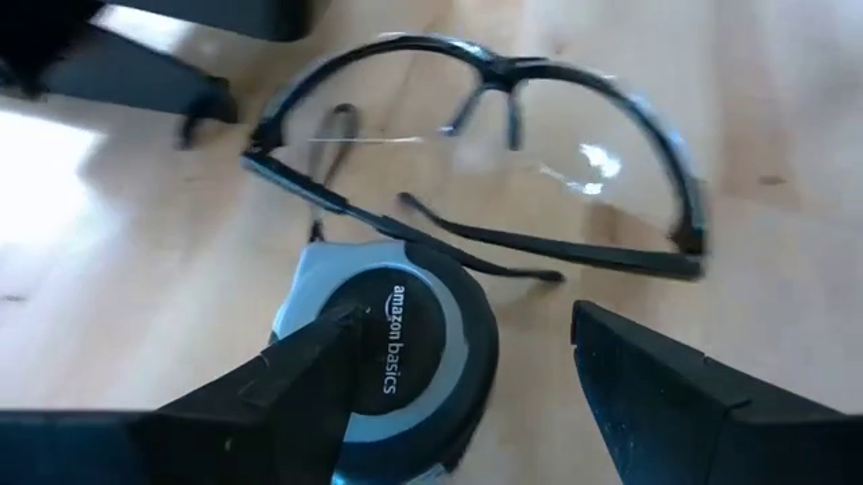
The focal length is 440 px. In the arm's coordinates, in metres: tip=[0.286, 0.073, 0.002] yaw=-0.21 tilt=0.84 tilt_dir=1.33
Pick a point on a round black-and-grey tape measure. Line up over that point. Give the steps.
Round black-and-grey tape measure: at (393, 364)
Going straight down, the gripper lands at: (474, 322)
Gap right in the picture ≈ -0.019 m
Gap up in the picture ≈ -0.014 m
Picture right, in the arm's axes = (cos(yaw), sin(yaw)) = (cos(-0.21), sin(-0.21)) = (0.978, -0.208)
Picture up, in the arm's axes = (-sin(yaw), cos(yaw)) = (0.208, 0.978)
Move = gap right · picture right + gap up · picture up = -0.019 · (0.978, -0.208) + (-0.014) · (0.208, 0.978) = (-0.021, -0.010) m
Target = tip + move = (0.286, 0.073) + (-0.021, -0.010) = (0.265, 0.063) m
Distance to move = √((-0.021)² + (-0.010)²) = 0.023 m
Lined up to begin with (within 0.02 m)? 0.023 ≥ 0.02, so no
